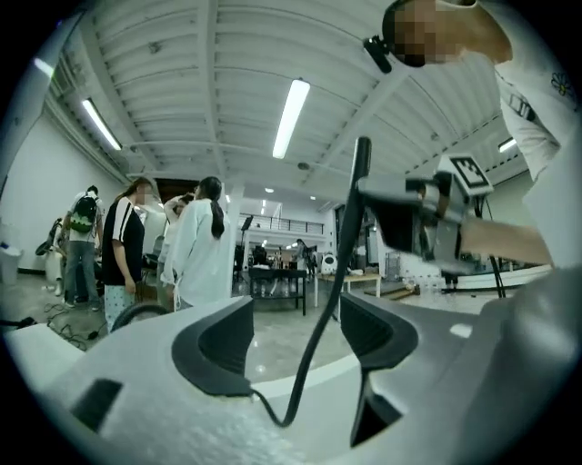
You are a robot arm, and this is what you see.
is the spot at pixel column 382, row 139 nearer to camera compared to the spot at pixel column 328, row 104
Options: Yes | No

No

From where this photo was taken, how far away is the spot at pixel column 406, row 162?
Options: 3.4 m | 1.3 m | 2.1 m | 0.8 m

2.1 m

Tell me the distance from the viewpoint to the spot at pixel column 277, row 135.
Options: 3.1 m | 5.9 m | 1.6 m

1.6 m

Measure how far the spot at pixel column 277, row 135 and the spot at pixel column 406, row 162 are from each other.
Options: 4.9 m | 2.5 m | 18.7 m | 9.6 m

2.5 m

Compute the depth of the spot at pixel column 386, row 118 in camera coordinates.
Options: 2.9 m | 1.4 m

1.4 m

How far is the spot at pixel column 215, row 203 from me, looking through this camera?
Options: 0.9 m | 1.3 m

0.9 m

